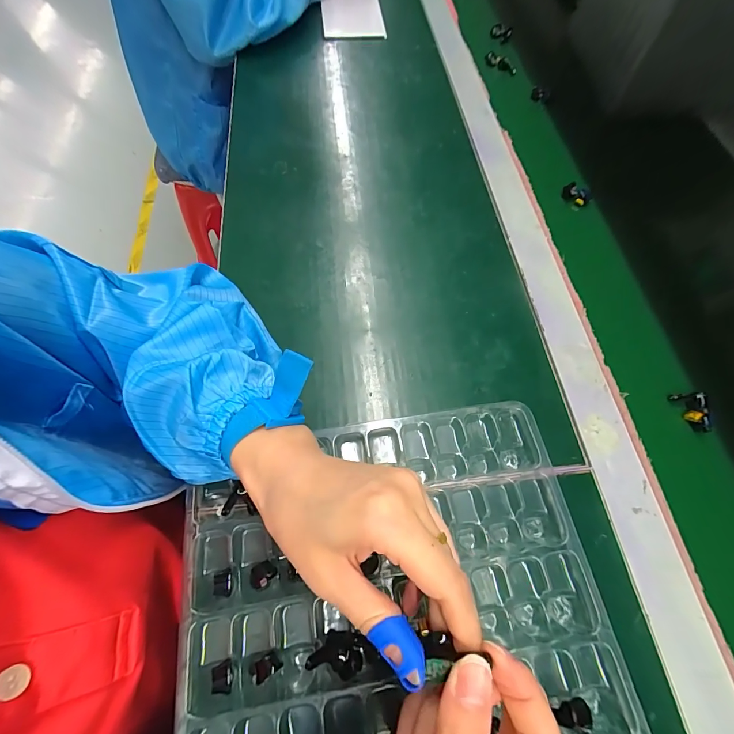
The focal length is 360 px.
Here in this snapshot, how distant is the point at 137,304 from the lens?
0.833ft

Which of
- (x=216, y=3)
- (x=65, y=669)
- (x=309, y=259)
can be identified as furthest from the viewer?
(x=216, y=3)

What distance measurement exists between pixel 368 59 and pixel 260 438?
57.6 cm

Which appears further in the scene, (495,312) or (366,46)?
(366,46)

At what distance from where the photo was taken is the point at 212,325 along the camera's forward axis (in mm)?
250

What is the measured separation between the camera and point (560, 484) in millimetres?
276

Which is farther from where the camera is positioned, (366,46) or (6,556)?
(366,46)

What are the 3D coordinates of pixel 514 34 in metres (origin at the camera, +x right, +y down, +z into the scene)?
(0.231, -0.521, 0.564)

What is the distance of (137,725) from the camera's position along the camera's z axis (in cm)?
20.5

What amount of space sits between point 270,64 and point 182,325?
1.606ft

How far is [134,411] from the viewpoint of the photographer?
210mm

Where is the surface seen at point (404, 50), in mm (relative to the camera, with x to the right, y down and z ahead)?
(56, -474, 539)

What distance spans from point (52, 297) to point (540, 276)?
0.39 meters

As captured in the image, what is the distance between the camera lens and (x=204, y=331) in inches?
9.72

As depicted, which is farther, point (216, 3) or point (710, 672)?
point (216, 3)

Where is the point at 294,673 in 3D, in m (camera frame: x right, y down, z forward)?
(-0.044, 0.187, 0.220)

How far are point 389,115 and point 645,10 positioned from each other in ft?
1.00

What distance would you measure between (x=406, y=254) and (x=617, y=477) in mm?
267

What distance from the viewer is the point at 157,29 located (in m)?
0.54

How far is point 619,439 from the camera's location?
0.29 m

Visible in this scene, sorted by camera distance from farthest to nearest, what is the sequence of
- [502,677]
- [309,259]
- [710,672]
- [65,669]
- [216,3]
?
[216,3], [309,259], [710,672], [65,669], [502,677]

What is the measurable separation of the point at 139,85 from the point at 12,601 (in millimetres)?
802

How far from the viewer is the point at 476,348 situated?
325mm
